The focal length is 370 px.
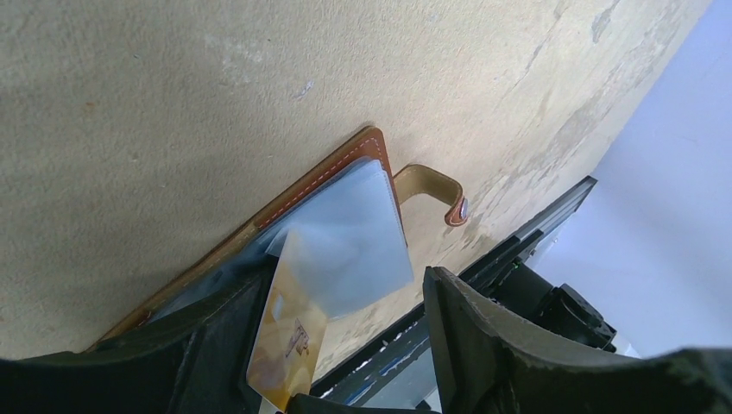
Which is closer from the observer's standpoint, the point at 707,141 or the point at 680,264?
the point at 707,141

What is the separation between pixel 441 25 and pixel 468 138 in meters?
0.08

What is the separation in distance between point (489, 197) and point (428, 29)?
0.639ft

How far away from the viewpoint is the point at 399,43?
0.414ft

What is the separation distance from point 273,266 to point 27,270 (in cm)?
7.1

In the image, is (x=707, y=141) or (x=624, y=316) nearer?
(x=707, y=141)

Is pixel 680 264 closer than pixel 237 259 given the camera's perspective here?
No

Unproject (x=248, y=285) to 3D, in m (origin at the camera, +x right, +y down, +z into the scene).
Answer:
(-0.038, 0.023, 0.114)

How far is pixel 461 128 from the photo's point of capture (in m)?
0.19

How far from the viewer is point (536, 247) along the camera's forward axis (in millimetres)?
606

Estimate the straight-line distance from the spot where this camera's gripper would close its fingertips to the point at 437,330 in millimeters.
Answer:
41

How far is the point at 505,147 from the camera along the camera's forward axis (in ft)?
0.85

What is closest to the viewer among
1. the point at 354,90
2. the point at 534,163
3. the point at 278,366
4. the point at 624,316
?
the point at 354,90

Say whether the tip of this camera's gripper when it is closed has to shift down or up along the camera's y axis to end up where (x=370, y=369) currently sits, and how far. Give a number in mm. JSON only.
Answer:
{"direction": "down", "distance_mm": 133}

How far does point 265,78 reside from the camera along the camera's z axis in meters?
0.10

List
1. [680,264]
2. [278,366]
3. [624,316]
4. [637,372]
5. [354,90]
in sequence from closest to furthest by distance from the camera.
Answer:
[637,372]
[354,90]
[278,366]
[680,264]
[624,316]

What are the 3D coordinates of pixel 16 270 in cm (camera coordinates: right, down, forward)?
(-8.2, 1.4, 8.5)

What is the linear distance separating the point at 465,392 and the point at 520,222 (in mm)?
399

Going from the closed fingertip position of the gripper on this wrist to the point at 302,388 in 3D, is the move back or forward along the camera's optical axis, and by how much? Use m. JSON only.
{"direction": "forward", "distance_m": 0.020}

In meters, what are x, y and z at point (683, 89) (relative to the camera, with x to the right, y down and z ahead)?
(0.446, -0.173, 0.525)

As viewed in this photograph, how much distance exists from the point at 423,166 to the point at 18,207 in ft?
0.49

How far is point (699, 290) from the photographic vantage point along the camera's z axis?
593mm

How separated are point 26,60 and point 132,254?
5.5cm

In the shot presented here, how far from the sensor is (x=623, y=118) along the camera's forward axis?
0.51 m

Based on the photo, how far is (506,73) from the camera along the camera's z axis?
0.631 ft

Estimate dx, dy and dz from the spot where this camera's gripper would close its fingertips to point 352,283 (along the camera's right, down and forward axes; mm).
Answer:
(-2, 13, 39)

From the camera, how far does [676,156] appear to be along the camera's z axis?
1.832 ft
